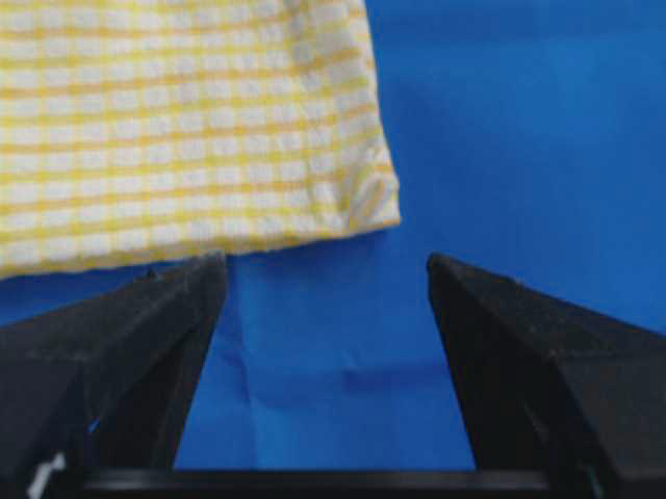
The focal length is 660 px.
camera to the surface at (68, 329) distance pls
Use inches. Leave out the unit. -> 4
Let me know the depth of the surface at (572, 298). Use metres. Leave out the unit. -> 0.29
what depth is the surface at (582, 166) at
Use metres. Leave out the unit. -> 0.30
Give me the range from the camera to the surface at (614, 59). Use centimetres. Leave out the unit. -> 32
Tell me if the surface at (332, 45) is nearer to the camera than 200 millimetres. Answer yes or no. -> No
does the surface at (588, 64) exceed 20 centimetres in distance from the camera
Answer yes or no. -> Yes
